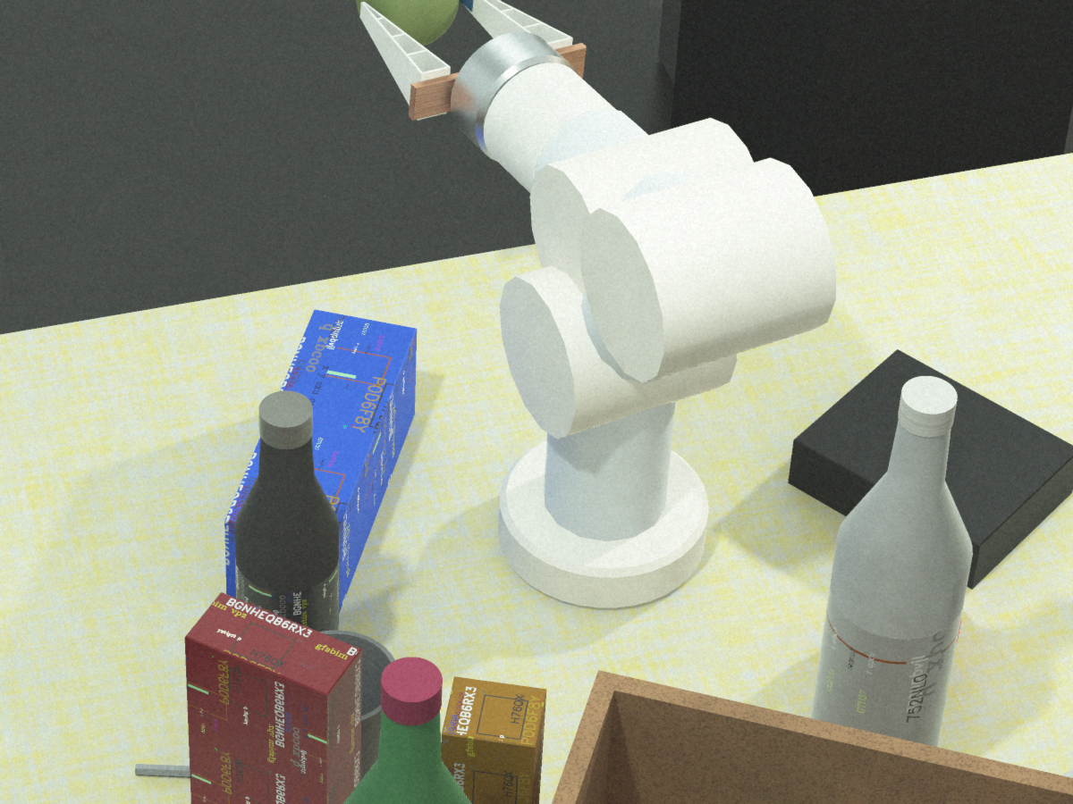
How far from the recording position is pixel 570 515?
7.014 ft

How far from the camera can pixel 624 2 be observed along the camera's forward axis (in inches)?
151.11

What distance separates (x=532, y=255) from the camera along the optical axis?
2.391 m

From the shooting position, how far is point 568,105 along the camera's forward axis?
2076 mm

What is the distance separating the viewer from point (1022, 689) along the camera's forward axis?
6.938ft

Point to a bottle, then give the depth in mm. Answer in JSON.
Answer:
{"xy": [899, 584], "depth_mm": 1909}

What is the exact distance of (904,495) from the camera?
74.47 inches

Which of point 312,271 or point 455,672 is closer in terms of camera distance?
point 455,672

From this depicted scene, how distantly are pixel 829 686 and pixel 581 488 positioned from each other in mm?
219

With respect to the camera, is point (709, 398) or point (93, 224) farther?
point (93, 224)

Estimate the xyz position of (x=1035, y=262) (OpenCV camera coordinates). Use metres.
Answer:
(0.347, -0.097, 2.409)

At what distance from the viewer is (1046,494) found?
2.202 m

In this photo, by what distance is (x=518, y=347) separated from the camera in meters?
2.080

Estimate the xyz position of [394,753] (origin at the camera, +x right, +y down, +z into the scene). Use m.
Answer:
(-0.070, 0.174, 1.711)

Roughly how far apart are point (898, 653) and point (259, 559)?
1.198 ft

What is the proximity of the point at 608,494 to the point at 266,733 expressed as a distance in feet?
1.023

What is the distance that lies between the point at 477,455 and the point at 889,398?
0.269 m

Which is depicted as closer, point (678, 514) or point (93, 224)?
point (678, 514)
